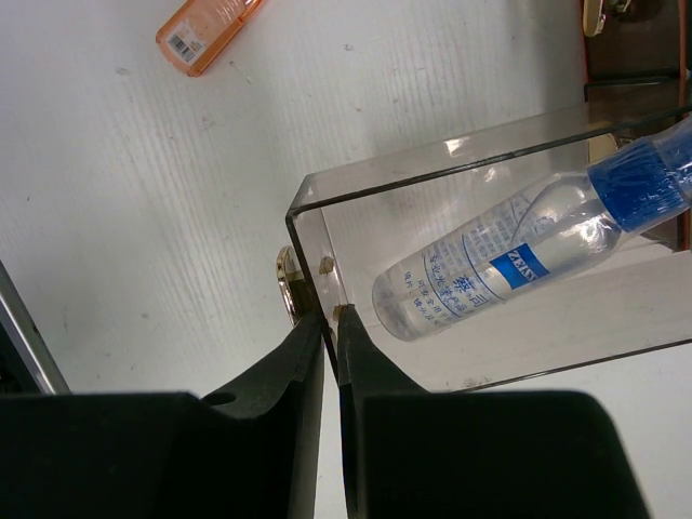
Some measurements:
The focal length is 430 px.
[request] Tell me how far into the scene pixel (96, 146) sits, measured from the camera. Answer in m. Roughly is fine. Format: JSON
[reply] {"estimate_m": 0.24}
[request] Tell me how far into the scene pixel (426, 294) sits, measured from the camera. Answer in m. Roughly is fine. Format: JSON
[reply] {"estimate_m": 0.17}
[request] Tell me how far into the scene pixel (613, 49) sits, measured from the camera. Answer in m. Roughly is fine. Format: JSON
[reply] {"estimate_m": 0.21}
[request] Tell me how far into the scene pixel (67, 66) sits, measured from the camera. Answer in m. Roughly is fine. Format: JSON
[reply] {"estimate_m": 0.23}
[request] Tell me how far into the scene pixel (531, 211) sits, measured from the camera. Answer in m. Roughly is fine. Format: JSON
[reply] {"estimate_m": 0.16}
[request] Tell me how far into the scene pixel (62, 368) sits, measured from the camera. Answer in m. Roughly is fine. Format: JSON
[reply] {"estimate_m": 0.29}
